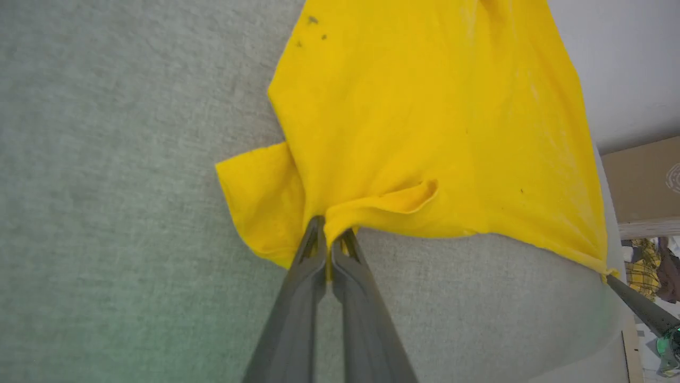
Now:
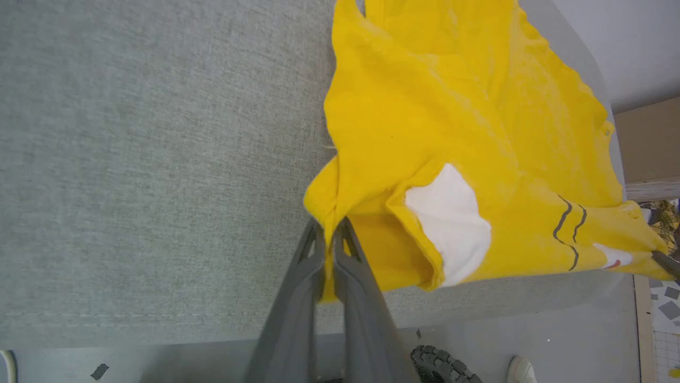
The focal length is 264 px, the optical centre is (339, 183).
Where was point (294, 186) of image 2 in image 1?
hidden
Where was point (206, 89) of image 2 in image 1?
[198, 163]
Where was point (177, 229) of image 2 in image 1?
[146, 357]
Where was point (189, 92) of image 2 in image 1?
[174, 167]
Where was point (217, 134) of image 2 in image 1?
[209, 221]
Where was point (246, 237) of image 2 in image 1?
[240, 355]
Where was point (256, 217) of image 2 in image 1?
[254, 327]
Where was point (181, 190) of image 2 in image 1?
[155, 302]
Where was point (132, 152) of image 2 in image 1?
[85, 255]
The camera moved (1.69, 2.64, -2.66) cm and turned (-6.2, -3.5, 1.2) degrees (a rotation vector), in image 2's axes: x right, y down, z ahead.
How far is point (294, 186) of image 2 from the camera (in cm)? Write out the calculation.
In image 1: hidden, so can't triangulate
Depth by eye: about 13.9 cm
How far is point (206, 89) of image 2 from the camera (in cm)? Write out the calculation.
In image 1: (198, 163)
Lens distortion: small
With the camera's turn undone = (198, 163) rotated by (6.2, 3.5, -1.2) degrees = (216, 138)
Disparity in y = 138 - 89 = 49 px
Pixels from centre = 138 - 183 = -45 px
Depth = (focal length * move down - pixels from centre * move ahead) / disparity = (264 * 2.64 - (-45) * (-2.66)) / 49 = (696.96 - 119.7) / 49 = 577.26 / 49 = 11.8 cm
